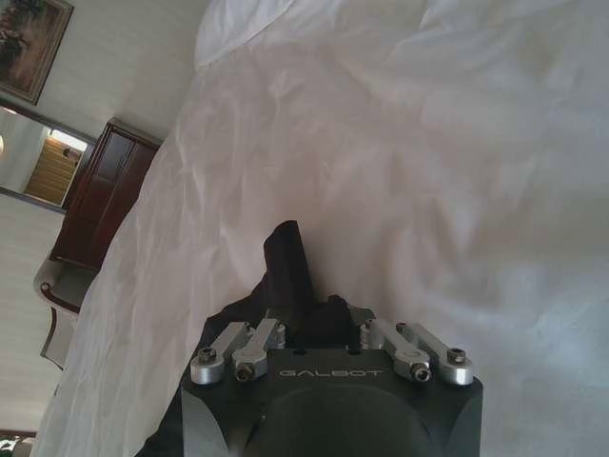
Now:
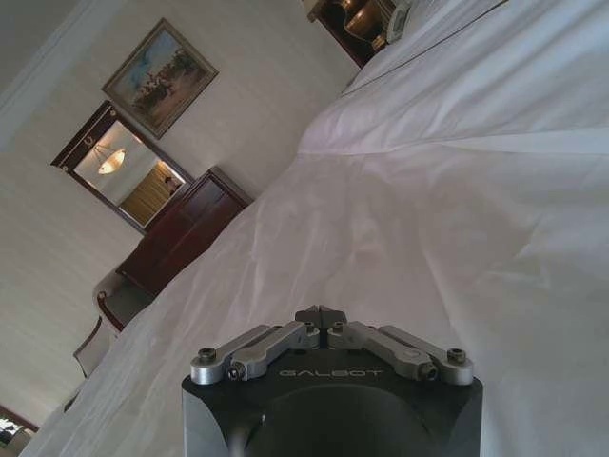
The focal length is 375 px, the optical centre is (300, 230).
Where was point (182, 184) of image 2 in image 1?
[84, 150]
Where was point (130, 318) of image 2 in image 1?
[83, 296]
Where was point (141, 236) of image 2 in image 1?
[61, 216]
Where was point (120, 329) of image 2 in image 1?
[77, 312]
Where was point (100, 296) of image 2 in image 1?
[43, 288]
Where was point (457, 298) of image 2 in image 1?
[378, 81]
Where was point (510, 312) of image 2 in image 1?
[422, 66]
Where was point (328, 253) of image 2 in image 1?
[257, 120]
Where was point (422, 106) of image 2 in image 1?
out of view
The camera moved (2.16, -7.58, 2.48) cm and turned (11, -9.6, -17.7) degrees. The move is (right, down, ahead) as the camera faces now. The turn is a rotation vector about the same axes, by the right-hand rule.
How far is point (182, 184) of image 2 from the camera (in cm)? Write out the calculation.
Same point in image 1: (84, 150)
Lens distortion: small
Without the rotation = (84, 150) rotated by (-11, 9.6, 17.7) degrees = (186, 179)
Shift in y = 179 - 184 = -5 px, too small to triangulate
Depth by eye: about 340.0 cm
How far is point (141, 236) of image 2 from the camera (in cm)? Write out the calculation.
Same point in image 1: (61, 216)
Lens distortion: small
Without the rotation = (61, 216) rotated by (-11, 9.6, 17.7) degrees = (145, 229)
Shift in y = 229 - 236 = -7 px, too small to triangulate
Depth by eye: about 347.9 cm
